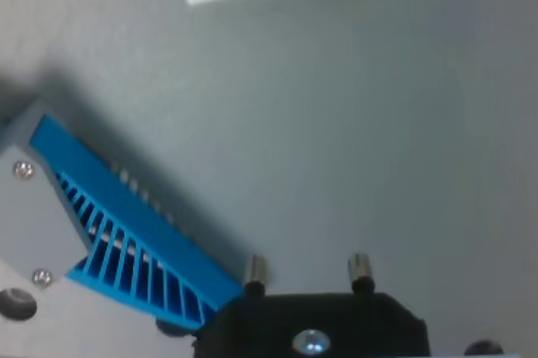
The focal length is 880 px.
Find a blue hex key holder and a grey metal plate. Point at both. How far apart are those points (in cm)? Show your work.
Blue hex key holder: at (62, 214), depth ≈ 31.9 cm
Grey metal plate: at (487, 111), depth ≈ 34.7 cm
Gap across the image ≈ 16.4 cm
Depth gap = 34.7 − 31.9 = 2.8 cm
Distance = √(gap across the image² + depth gap²) = √(16.4² + 2.8²) = 16.6 cm
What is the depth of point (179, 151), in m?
0.353
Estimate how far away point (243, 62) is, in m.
0.335
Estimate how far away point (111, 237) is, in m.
0.335
